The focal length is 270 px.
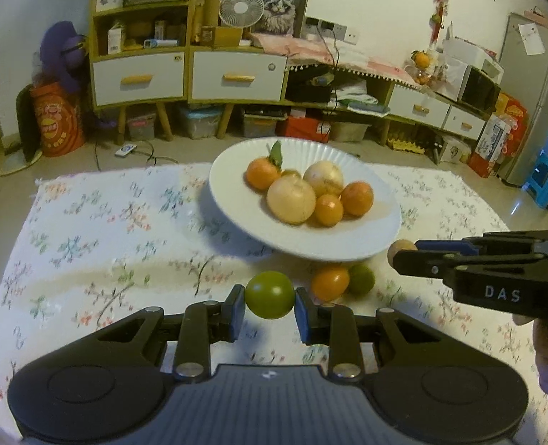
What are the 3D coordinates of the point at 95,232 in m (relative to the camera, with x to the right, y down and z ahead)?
(-0.180, 0.009, 0.225)

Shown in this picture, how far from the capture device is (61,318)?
15.4 cm

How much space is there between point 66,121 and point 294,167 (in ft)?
3.621

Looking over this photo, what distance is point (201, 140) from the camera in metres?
1.081

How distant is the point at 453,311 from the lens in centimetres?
22.1

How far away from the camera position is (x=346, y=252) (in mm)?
220

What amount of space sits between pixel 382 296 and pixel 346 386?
0.199 meters

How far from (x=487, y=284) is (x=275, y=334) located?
15.3 cm

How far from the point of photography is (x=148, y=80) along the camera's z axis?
81.3 cm

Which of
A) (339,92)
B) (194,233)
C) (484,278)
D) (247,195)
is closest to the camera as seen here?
(484,278)

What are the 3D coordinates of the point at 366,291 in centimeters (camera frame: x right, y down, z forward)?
(8.4, 6.1, 22.5)

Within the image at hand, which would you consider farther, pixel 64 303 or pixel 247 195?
pixel 247 195

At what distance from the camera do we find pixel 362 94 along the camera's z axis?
112.0 centimetres

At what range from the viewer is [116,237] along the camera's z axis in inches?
8.71

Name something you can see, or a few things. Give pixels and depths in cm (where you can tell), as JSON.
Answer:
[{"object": "white plate", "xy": [238, 215], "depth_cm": 22.9}, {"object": "floral cloth", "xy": [99, 237], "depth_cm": 22.1}, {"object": "orange bag", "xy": [58, 119], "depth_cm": 78.7}, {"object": "blue stool", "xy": [543, 181]}, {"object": "small green fruit", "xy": [269, 295], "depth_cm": 13.9}, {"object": "orange fruit", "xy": [330, 282], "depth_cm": 21.3}]

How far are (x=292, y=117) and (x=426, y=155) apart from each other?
93.3 cm

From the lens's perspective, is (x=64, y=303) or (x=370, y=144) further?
(x=370, y=144)

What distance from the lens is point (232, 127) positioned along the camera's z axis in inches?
46.19
